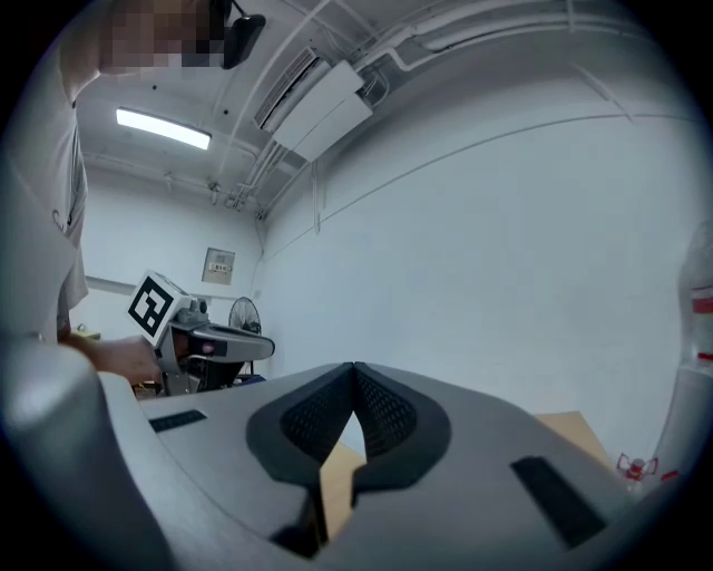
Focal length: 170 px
In this image, the depth of the point at (220,278) is roughly two hundred twenty-two centimetres.
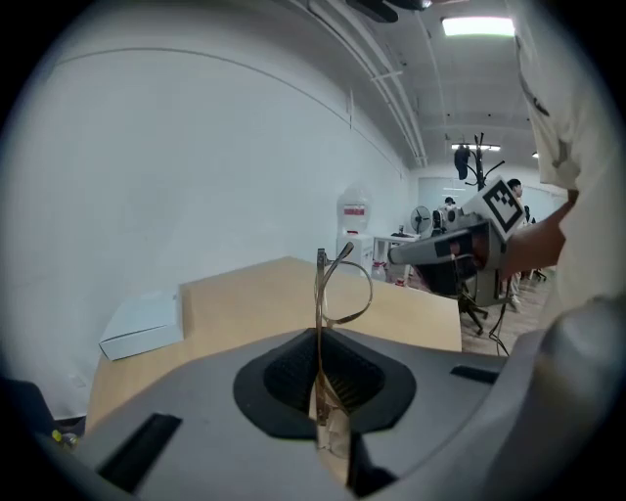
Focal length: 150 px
In this image, the depth of the point at (360,157) is roughly one hundred sixty-one centimetres.
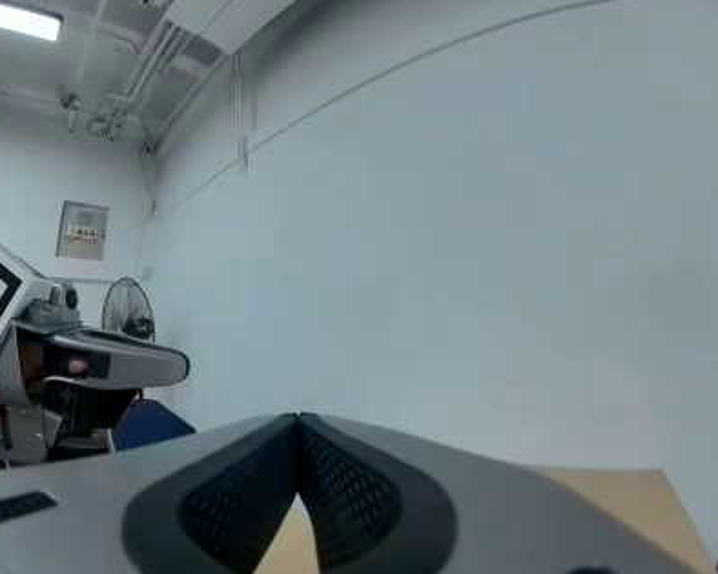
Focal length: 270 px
In this image, the depth of the point at (427,223) is roughly eighty-seven centimetres.
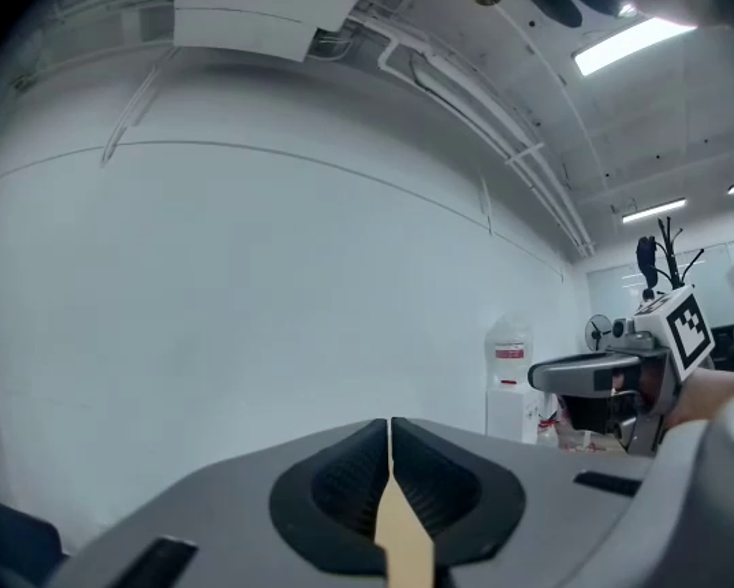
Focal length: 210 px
In this image, the depth of the point at (488,151) is roughly two hundred two centimetres.
